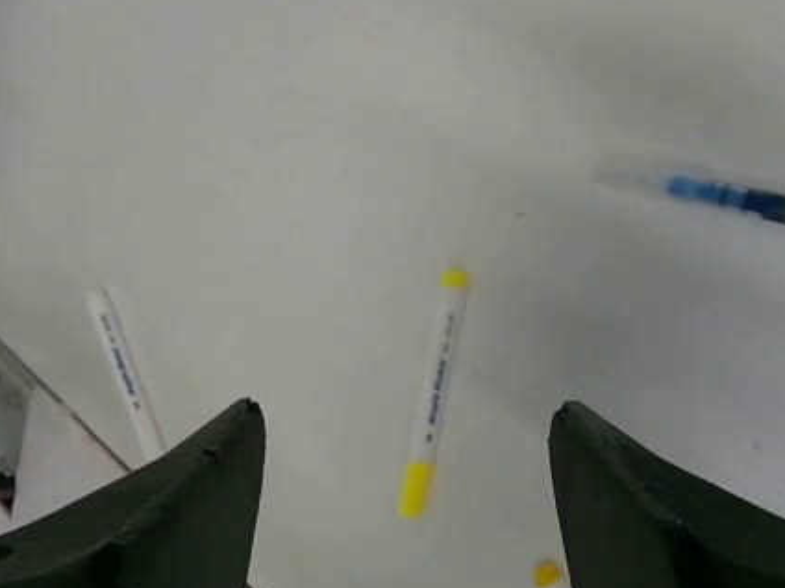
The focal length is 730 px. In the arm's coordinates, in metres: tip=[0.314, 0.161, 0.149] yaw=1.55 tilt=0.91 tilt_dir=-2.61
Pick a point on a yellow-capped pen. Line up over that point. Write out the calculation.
Yellow-capped pen: at (436, 383)
Spot straight below the gripper: (642, 323)
Error right in the picture ≈ -0.093 m
Error up in the picture ≈ -0.035 m
Picture right, in the arm's axes = (cos(yaw), sin(yaw)) = (cos(1.55), sin(1.55)) = (0.021, 1.000)
Picture up, in the arm's axes = (-sin(yaw), cos(yaw)) = (-1.000, 0.021)
Move = error right × picture right + error up × picture up = -0.093 × (0.021, 1.000) + (-0.035) × (-1.000, 0.021) = (0.033, -0.094) m
Goal = tip + move = (0.314, 0.161) + (0.033, -0.094) = (0.347, 0.067) m
Length of the move = √(0.033² + (-0.094)²) = 0.100 m
Lined up before the move (within 0.02 m)? 0.100 ≥ 0.02, so no
